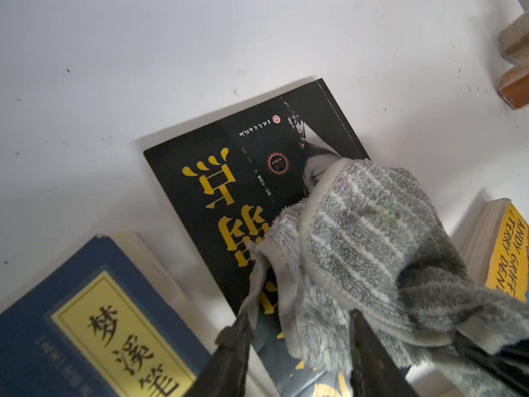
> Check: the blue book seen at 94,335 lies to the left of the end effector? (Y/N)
Y
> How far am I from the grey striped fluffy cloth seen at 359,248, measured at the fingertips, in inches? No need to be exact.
2 inches
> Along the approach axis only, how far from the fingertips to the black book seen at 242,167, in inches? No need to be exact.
3 inches
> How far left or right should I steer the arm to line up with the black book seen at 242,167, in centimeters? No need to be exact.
left 4 centimeters
